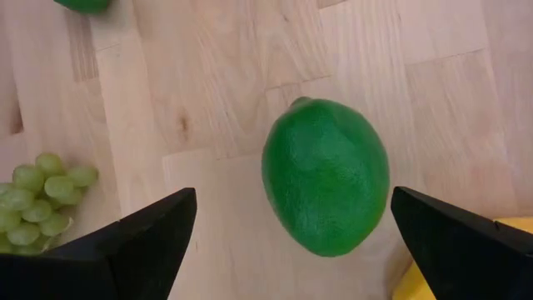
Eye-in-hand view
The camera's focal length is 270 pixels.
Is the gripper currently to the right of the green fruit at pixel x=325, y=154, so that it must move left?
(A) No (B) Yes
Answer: (A) No
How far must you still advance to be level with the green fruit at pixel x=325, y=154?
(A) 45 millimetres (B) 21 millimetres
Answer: (B) 21 millimetres
